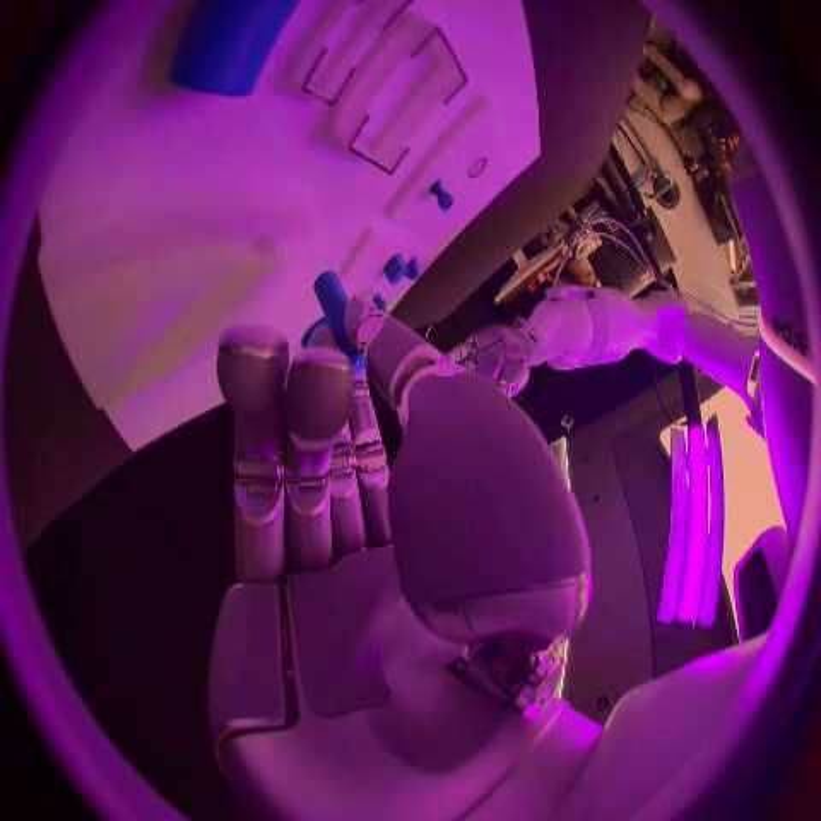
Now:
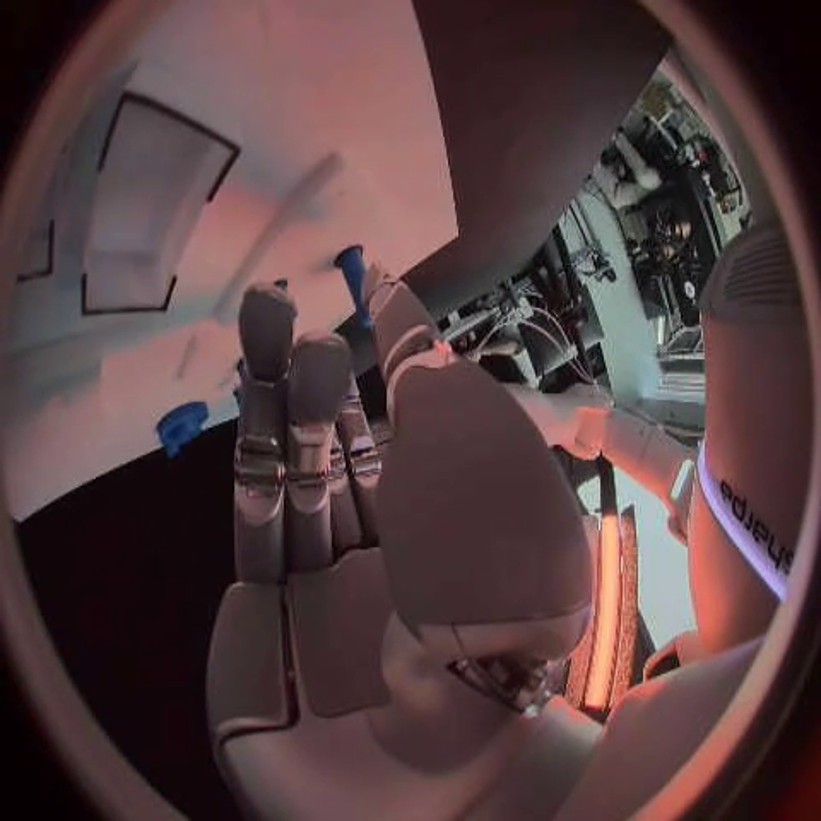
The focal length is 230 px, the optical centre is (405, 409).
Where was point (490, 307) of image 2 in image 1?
[555, 243]
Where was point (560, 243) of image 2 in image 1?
[618, 164]
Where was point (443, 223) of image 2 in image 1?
[530, 140]
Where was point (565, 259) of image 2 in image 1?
[626, 178]
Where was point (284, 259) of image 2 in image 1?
[441, 159]
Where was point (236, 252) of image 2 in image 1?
[419, 145]
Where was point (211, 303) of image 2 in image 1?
[389, 187]
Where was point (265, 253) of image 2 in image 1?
[433, 151]
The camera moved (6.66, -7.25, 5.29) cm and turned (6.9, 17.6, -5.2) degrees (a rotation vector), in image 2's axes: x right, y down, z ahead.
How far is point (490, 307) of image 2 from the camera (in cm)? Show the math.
Match in image 1: (555, 243)
Lens distortion: too large to triangulate
Depth ≈ 142.2 cm
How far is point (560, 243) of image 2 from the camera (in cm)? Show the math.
Match in image 1: (618, 164)
Lens distortion: too large to triangulate
Depth ≈ 46.1 cm
